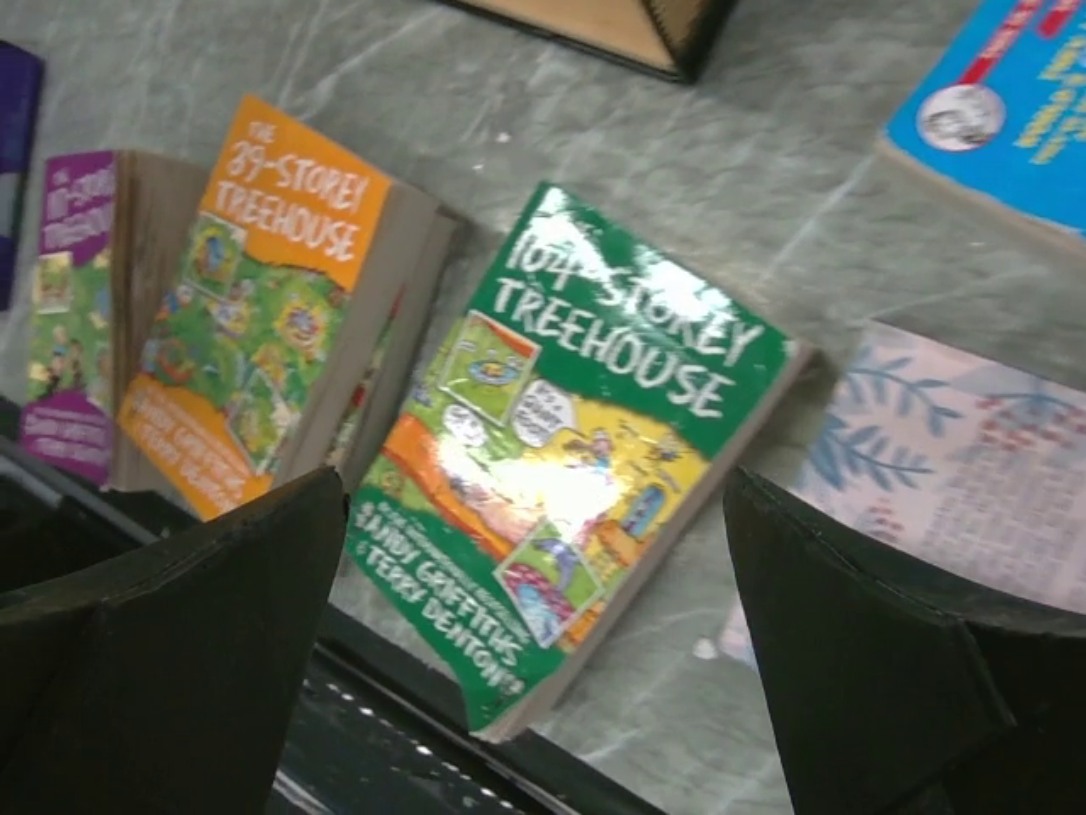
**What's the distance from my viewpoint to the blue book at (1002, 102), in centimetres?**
20.5 centimetres

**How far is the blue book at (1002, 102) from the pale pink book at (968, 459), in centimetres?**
11.2 centimetres

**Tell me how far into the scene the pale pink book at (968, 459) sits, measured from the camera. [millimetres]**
211 millimetres

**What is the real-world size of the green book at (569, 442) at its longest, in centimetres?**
19.4 centimetres

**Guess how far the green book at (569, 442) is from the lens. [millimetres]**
268 millimetres

